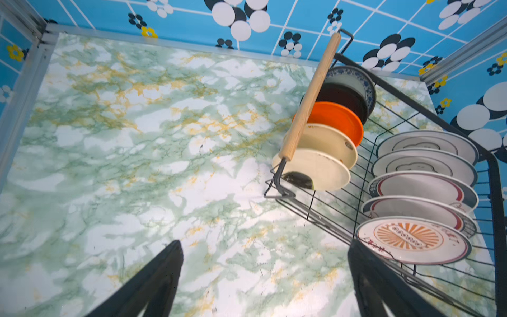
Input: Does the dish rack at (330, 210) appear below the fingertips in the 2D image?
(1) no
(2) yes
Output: (1) no
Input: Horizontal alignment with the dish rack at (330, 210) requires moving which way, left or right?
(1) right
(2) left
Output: (1) right
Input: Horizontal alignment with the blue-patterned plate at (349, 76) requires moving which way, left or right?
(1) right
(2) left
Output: (1) right
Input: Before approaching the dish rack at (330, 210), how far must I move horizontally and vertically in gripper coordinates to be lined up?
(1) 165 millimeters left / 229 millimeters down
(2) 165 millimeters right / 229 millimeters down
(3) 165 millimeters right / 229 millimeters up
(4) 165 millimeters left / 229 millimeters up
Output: (2) 165 millimeters right / 229 millimeters down
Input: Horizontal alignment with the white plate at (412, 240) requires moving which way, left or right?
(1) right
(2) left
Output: (1) right
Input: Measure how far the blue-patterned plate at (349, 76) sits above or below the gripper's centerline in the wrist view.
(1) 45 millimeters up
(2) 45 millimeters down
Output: (1) 45 millimeters up
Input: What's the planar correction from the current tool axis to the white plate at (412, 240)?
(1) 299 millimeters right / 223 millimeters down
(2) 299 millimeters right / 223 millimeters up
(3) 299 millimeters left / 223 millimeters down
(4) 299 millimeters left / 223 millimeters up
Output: (1) 299 millimeters right / 223 millimeters down
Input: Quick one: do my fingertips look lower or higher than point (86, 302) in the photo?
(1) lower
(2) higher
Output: (2) higher
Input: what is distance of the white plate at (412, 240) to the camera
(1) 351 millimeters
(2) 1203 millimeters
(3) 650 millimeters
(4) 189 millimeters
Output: (1) 351 millimeters
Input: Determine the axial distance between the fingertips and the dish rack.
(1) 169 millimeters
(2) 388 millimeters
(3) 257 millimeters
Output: (3) 257 millimeters
